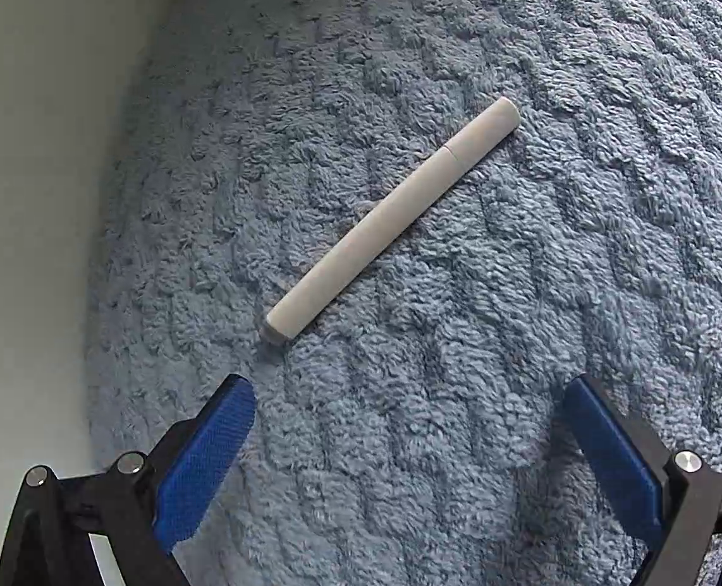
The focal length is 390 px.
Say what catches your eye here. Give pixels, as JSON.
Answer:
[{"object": "white tube", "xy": [393, 218]}, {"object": "fluffy blue carpet", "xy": [472, 484]}]

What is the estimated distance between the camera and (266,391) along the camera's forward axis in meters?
0.187

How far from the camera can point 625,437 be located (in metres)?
0.072

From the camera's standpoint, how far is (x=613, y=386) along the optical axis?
12.5cm

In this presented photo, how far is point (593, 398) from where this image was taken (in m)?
0.093

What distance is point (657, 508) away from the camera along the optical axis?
5.0 centimetres

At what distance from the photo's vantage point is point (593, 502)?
122 millimetres

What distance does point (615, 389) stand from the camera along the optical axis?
124 mm
